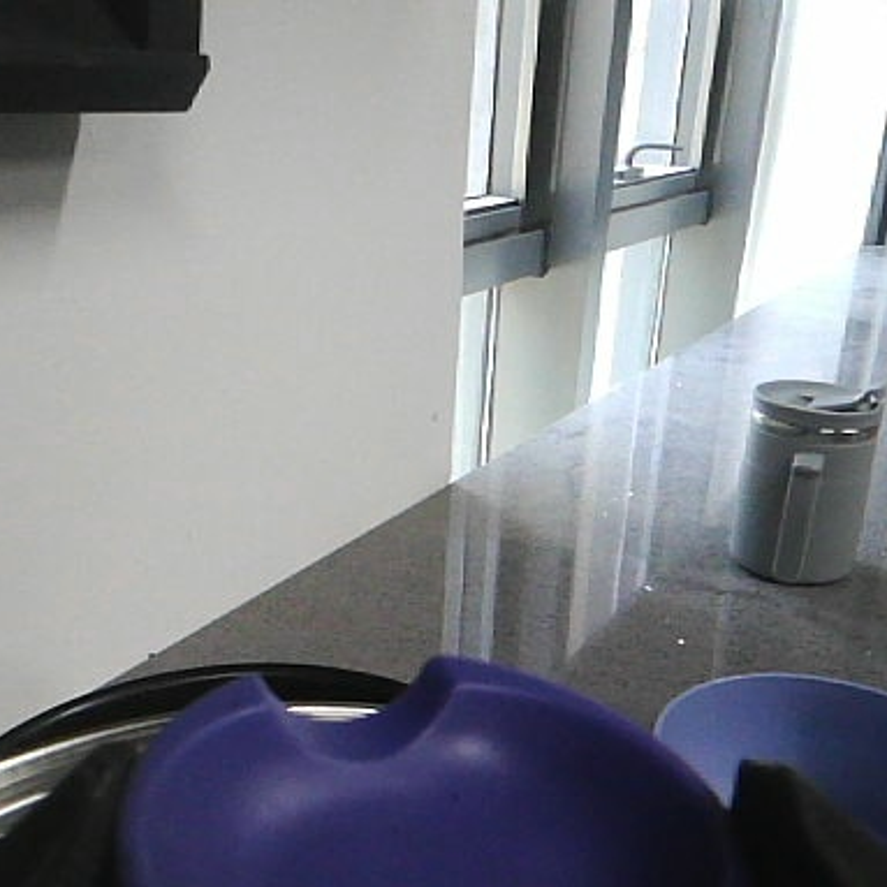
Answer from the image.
Question: What's the distance from my viewpoint to the blue lid knob located at column 401, row 846?
Answer: Approx. 4.1 inches

